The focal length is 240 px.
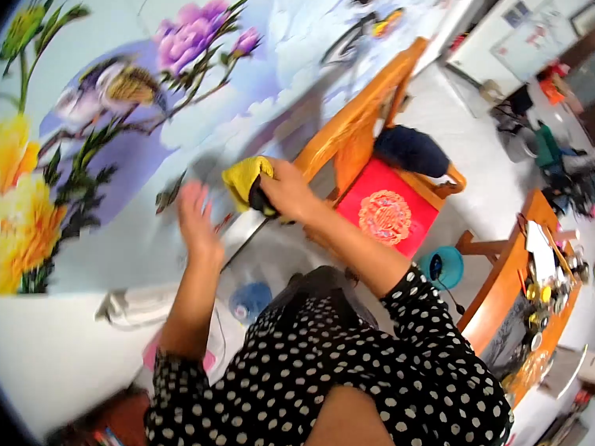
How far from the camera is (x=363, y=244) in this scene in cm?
32.4

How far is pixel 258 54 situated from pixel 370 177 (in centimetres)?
75.3

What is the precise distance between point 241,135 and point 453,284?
4.524 feet

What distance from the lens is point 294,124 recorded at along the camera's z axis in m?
0.73

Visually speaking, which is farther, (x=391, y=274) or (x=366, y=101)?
(x=366, y=101)

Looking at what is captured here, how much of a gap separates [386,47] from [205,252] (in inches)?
36.50

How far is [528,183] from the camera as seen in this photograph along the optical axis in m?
1.27

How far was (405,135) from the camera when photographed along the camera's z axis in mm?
831

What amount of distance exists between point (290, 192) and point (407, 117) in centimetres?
135.4

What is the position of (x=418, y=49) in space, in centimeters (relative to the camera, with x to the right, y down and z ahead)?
(31.2, -46.7, 46.7)

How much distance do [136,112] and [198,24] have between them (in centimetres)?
15.4

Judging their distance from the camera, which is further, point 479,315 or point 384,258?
point 479,315

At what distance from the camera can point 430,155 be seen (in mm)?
809

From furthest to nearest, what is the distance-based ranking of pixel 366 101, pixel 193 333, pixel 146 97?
pixel 366 101 → pixel 193 333 → pixel 146 97

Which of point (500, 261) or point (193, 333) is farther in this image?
point (500, 261)

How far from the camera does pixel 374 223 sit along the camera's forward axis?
1.00 metres

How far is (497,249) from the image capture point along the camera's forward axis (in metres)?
0.79

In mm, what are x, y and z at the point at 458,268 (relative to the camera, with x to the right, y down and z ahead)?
(952, 293, 1196)

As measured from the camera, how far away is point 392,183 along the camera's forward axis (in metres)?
0.98

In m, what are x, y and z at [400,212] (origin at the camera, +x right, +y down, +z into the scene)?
(0.452, -0.041, 0.996)

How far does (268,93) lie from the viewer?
0.50 meters

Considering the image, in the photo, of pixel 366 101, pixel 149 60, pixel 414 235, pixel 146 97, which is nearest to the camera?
pixel 149 60

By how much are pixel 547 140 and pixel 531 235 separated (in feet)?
5.05
